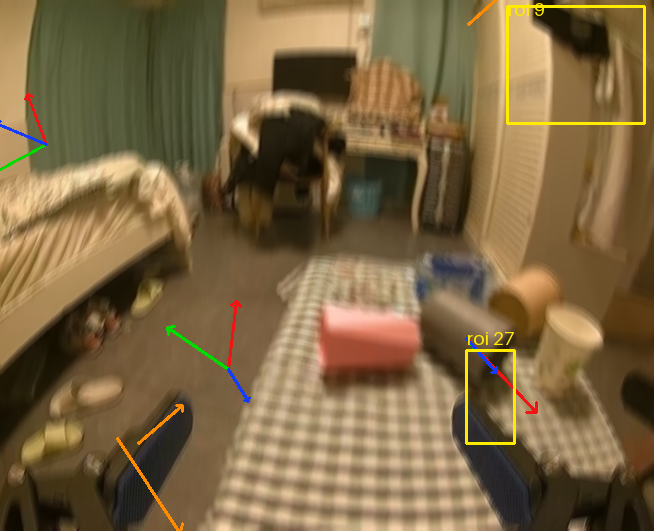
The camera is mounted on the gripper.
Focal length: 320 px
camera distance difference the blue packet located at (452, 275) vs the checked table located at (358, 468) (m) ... 0.2
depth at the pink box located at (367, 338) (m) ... 0.3
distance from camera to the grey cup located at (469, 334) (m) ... 0.3
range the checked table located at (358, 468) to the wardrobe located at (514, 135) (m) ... 1.8
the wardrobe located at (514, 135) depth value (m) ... 1.5
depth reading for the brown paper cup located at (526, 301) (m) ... 0.3
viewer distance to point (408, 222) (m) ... 2.6
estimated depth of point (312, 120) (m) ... 1.6
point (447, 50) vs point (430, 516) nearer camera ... point (430, 516)
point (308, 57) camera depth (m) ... 2.4
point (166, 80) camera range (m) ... 2.7
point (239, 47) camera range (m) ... 2.5
